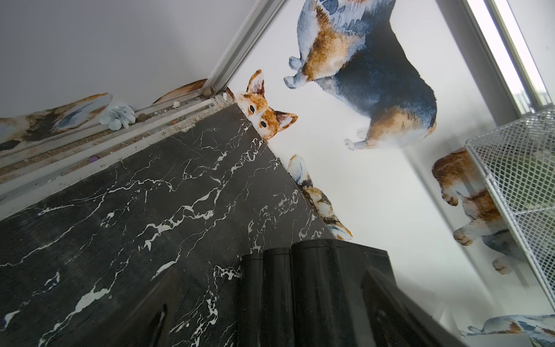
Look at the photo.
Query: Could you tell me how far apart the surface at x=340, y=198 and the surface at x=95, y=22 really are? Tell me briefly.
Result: About 52.9 centimeters.
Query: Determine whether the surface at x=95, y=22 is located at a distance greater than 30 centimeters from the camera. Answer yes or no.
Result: no
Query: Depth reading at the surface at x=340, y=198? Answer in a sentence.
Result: The camera is 51.9 centimeters from the surface at x=340, y=198.
